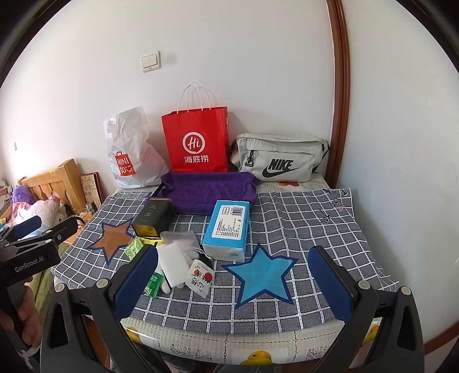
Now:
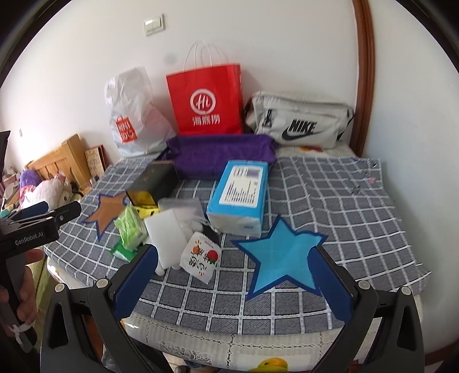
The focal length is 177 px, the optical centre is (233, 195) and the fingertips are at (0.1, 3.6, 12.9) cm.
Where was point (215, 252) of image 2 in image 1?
[210, 274]
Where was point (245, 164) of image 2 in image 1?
[231, 203]
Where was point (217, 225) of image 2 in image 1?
[210, 253]
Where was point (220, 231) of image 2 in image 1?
[213, 258]
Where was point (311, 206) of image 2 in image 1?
[284, 236]
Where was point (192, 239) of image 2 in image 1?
[193, 265]
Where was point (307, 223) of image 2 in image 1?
[281, 250]
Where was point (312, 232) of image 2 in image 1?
[285, 257]
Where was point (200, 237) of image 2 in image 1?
[199, 263]
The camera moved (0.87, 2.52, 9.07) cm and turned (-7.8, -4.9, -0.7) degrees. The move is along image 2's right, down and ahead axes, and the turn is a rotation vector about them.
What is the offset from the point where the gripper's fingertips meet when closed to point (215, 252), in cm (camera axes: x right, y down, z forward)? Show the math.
Match in image 1: (210, 274)
Lens distortion: too large to triangulate
Depth ≈ 26.4 cm
Right of the camera ≈ -2.8 cm
Down from the camera ≈ 8.9 cm
From the fingertips = (right, down, depth) − fingertips = (-2.8, 8.9, 26.4) − (0.1, 3.6, 12.9) = (-2.9, 5.3, 13.5) cm
Between the fingers? no
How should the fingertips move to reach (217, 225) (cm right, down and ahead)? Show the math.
Match in image 1: (210, 253)
Lens distortion: small
With the camera's turn undone = (210, 253) rotated by (7.8, 4.9, 0.7) degrees = (225, 227)
Shift in x = 225 − 217 = 8 px, too small to triangulate
Depth ≈ 30.4 cm
Right of the camera = (x − centre x) × depth / focal length = (217 − 233) × 30.4 / 177 = -2.7 cm
Down from the camera = (y − centre y) × depth / focal length = (225 − 195) × 30.4 / 177 = 5.2 cm
From the fingertips = (right, down, depth) − fingertips = (-2.7, 5.2, 30.4) − (0.1, 3.6, 12.9) = (-2.8, 1.6, 17.5) cm
Between the fingers? no
